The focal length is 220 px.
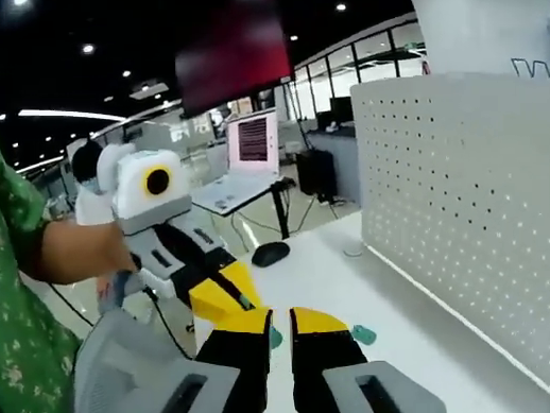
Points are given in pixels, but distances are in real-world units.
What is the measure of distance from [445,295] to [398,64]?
3.887 m

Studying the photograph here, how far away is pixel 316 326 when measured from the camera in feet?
0.280

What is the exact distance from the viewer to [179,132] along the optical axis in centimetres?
500.2

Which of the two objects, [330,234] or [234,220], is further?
[234,220]

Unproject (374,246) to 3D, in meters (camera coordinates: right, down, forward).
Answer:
(0.229, 0.094, 0.478)

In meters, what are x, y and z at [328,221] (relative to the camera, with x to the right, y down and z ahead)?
(0.549, 0.153, 2.254)

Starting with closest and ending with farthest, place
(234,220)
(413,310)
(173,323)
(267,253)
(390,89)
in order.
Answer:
1. (390,89)
2. (413,310)
3. (267,253)
4. (173,323)
5. (234,220)

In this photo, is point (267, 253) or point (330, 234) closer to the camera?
point (267, 253)

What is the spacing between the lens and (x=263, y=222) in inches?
100.62

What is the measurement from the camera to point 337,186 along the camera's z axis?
2.643 meters

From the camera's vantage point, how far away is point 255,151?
0.828 metres

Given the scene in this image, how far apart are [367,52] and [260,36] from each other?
4.037 meters

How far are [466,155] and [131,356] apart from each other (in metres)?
0.524

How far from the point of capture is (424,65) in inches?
65.03

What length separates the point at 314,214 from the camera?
8.036 feet

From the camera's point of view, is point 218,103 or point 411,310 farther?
point 218,103

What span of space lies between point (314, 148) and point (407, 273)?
2630mm

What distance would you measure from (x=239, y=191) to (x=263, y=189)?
0.090 m

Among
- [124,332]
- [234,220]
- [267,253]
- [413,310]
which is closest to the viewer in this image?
[124,332]

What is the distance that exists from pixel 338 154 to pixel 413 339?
2.338m

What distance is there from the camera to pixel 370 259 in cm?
47.0

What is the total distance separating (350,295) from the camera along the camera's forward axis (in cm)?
39.1

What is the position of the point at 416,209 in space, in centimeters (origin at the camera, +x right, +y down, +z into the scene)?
(23.6, 0.6, 32.2)
